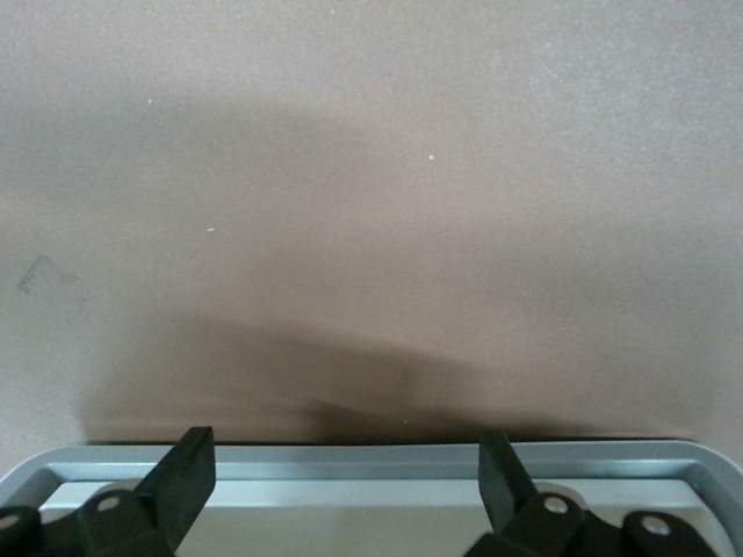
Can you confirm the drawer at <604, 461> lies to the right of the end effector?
Yes

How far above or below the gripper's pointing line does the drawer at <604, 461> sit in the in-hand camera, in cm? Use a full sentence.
From the hand camera's perspective, the drawer at <604, 461> is offset from the gripper centerline by 0.6 centimetres down.

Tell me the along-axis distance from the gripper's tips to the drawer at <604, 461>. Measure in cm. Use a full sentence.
The gripper's remaining advance to be level with the drawer at <604, 461> is 0.6 centimetres.

